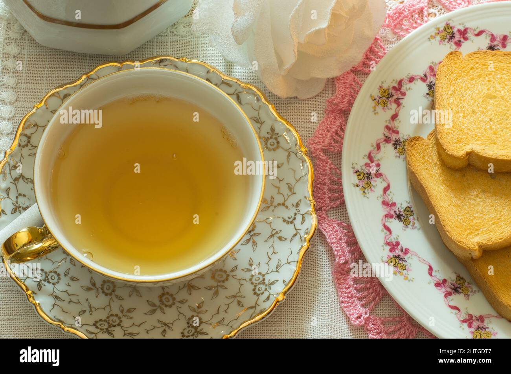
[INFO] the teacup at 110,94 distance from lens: 30.6 centimeters
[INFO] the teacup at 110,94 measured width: 8.8 centimeters
